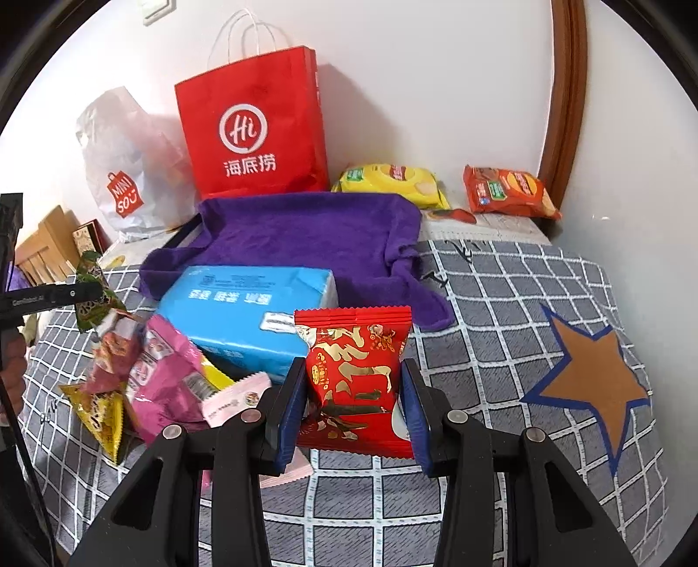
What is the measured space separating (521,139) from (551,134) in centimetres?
7.5

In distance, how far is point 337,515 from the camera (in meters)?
0.126

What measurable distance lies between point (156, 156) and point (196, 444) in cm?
49.9

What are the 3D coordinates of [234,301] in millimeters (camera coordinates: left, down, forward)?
(91, 4, 189)

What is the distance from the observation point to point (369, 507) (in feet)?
0.427

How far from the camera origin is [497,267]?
0.295 meters

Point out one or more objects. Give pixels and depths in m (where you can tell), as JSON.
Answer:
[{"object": "yellow chip bag", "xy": [393, 183], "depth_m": 0.403}, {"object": "white plastic bag", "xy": [122, 175]}, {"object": "red packet", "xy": [356, 380], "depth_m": 0.100}, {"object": "blue tissue pack", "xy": [244, 314], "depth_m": 0.181}, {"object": "orange chip bag", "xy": [506, 192], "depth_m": 0.398}, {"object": "purple cloth", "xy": [306, 236], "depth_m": 0.354}]

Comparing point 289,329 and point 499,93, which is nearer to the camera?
point 289,329

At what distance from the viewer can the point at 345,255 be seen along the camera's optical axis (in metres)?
0.318

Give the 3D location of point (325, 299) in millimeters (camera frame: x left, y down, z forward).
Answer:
(21, 2, 196)

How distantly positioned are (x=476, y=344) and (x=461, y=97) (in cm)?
44.3

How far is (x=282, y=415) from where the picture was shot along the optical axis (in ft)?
0.254

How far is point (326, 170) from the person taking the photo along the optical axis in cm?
45.8

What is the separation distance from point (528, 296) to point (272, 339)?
0.871 feet

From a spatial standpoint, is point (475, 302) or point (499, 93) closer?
point (475, 302)

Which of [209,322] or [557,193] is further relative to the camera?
[557,193]

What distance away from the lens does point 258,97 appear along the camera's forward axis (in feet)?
0.966

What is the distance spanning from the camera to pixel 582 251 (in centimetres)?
38.2
